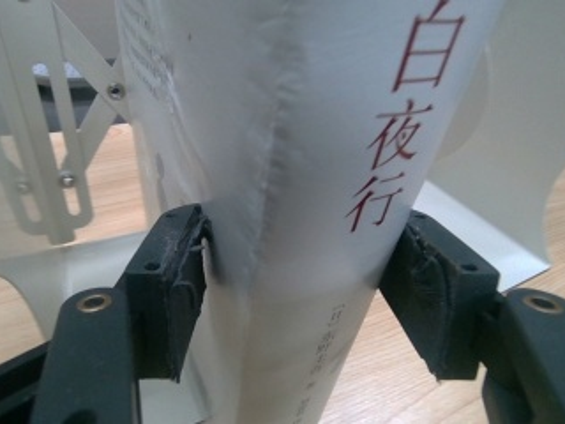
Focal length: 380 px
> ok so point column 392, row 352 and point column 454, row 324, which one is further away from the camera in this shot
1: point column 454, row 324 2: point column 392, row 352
2
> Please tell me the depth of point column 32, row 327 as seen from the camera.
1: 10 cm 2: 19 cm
2
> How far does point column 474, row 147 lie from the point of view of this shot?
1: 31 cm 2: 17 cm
1
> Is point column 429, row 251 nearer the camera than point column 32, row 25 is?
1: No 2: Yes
2
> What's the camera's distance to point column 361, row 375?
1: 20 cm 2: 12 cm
1
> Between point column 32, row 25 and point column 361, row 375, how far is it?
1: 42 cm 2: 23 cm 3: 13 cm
2
